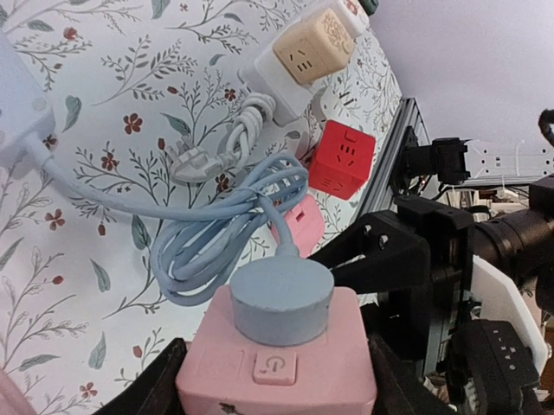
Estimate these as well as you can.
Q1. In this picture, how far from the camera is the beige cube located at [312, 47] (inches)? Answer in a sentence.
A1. The depth of the beige cube located at [312, 47] is 9.9 in.

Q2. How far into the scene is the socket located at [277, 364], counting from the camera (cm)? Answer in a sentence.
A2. From the viewpoint of this photo, the socket located at [277, 364] is 7.7 cm away.

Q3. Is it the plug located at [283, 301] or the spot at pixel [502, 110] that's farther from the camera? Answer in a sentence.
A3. Between the spot at pixel [502, 110] and the plug located at [283, 301], the one that lies farther from the camera is the spot at pixel [502, 110].

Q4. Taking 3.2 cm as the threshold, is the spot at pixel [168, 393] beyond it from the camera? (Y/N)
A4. Y

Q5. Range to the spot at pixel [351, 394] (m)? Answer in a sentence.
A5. In camera coordinates, the spot at pixel [351, 394] has a depth of 0.068 m.

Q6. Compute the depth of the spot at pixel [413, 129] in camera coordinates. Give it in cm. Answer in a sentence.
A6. Measured from the camera, the spot at pixel [413, 129] is 61.7 cm away.

